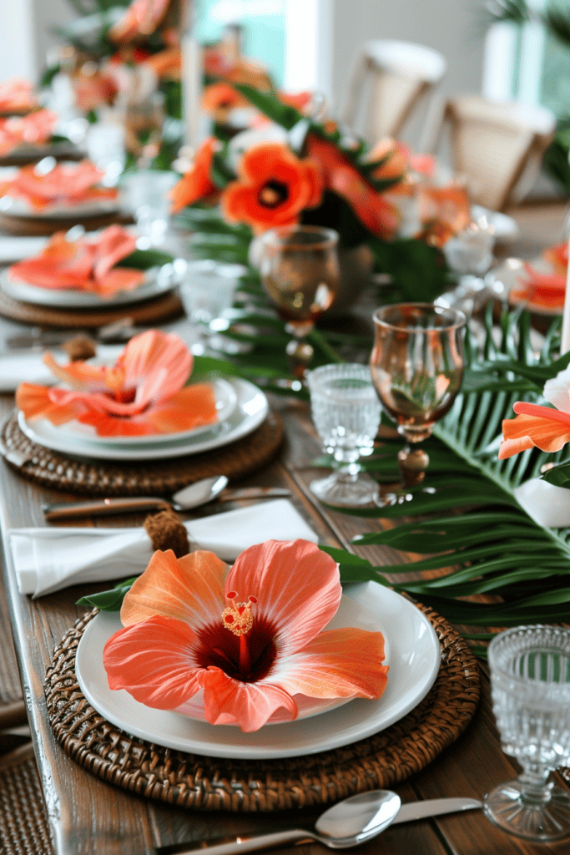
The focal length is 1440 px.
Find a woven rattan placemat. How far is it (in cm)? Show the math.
Position in the image: (263, 776)
Endpoints: (68, 752), (461, 732)
Size in the image = √((461 − 68)² + (752 − 732)²) = 394 px
True size ≈ 27.6 cm
Depth = focal length × true size / size in the image = 1440 × 27.6 / 394 = 100.9 cm
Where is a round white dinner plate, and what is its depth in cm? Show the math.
Position in the image: (290, 734)
Endpoints: (101, 713), (436, 670)
Size in the image = √((436 − 101)² + (713 − 670)²) = 338 px
True size ≈ 24.3 cm
Depth = focal length × true size / size in the image = 1440 × 24.3 / 338 = 103.5 cm
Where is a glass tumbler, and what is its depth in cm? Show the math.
Position in the image: (345, 431)
Endpoints: (341, 364), (350, 506)
Size in the image = √((350 − 341)² + (506 − 364)²) = 142 px
True size ≈ 13.7 cm
Depth = focal length × true size / size in the image = 1440 × 13.7 / 142 = 138.9 cm
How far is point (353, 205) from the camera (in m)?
1.825
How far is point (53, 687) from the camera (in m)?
1.072
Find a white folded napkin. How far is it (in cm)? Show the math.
Position in the image: (134, 544)
Endpoints: (13, 565), (304, 522)
Size in the image = √((304 − 13)² + (565 − 522)²) = 294 px
True size ≈ 25.6 cm
Depth = focal length × true size / size in the image = 1440 × 25.6 / 294 = 125.4 cm
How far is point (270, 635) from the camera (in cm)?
107.1
